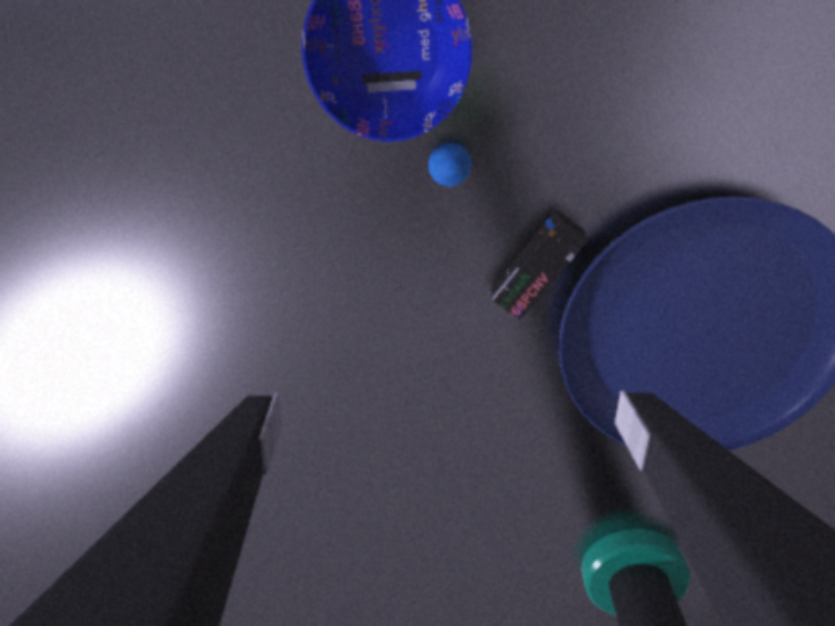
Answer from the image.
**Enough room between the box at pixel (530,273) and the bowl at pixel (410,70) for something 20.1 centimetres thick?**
no

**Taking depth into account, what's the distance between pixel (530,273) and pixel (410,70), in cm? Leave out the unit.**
14.9

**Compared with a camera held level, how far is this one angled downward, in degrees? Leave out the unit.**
65

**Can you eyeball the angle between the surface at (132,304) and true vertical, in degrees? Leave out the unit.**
90

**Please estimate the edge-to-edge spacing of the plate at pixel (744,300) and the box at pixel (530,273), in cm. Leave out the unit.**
1.4

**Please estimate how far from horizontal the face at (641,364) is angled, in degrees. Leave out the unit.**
0

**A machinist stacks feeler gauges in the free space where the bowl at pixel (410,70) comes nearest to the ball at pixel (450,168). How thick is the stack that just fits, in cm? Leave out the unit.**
1.6

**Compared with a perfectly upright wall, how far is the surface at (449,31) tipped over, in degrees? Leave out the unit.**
45

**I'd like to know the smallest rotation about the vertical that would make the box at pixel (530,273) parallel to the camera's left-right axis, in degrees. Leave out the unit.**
56

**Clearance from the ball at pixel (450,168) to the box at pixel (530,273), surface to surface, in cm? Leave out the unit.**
6.4

